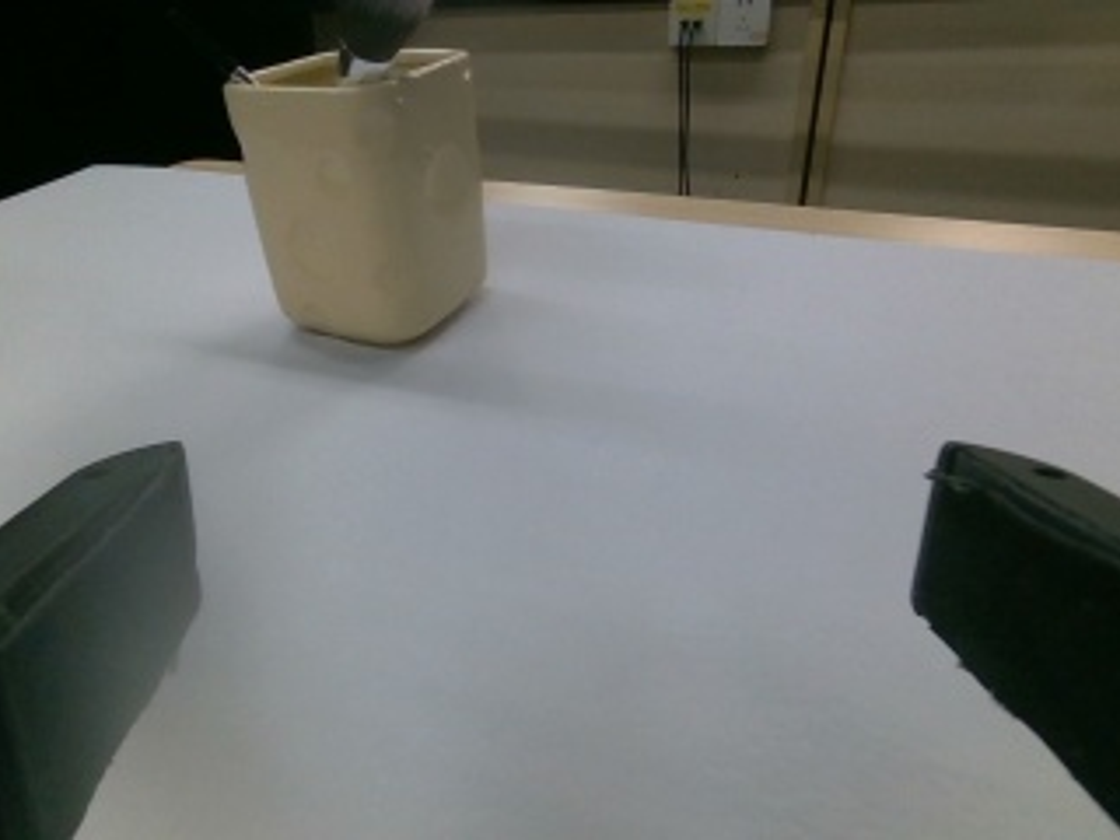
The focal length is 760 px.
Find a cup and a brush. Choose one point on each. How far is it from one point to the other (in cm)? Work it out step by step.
Cup: at (358, 148), depth ~ 27.8 cm
Brush: at (365, 61), depth ~ 26.8 cm
Difference in the image plane ~ 2.8 cm
Depth difference = 27.8 - 26.8 = 1.0 cm
Straight-line distance = sqrt(difference in the image plane**2 + depth difference**2) = sqrt(2.8**2 + 1.0**2) = 3.0 cm
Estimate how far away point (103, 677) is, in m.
0.07
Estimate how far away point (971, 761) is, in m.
0.16
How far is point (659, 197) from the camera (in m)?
0.53
